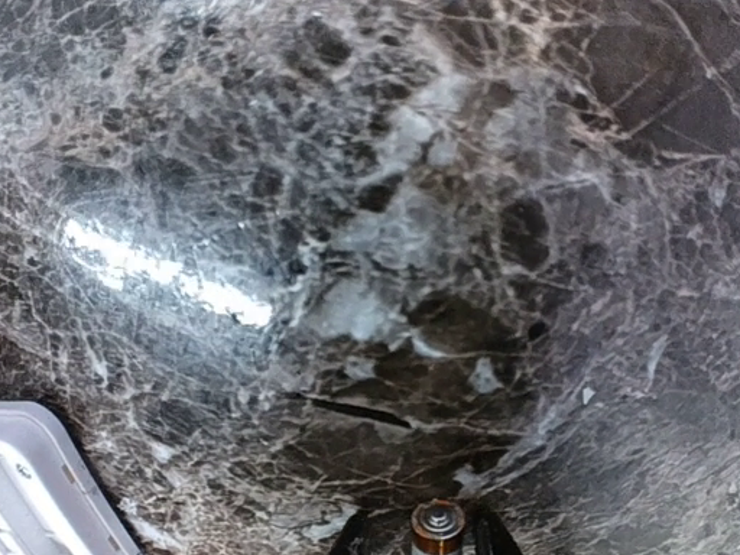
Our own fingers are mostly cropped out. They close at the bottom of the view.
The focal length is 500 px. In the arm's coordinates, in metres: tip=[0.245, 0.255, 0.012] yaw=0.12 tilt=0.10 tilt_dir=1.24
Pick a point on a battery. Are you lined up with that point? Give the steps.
Battery: pixel (437, 519)
Spot straight below the gripper: (423, 532)
Offset right in the picture ≈ 0.003 m
Offset up in the picture ≈ 0.006 m
Picture right, in the arm's axes = (cos(yaw), sin(yaw)) = (cos(0.12), sin(0.12)) = (0.993, 0.120)
Picture up, in the arm's axes = (-sin(yaw), cos(yaw)) = (-0.120, 0.993)
Move = offset right · picture right + offset up · picture up = 0.003 · (0.993, 0.120) + 0.006 · (-0.120, 0.993) = (0.002, 0.006) m
New position = tip + move = (0.245, 0.255) + (0.002, 0.006) = (0.247, 0.261) m
Distance to move = √(0.002² + 0.006²) = 0.006 m
Lined up (within 0.02 m)? 0.006 < 0.02, so yes
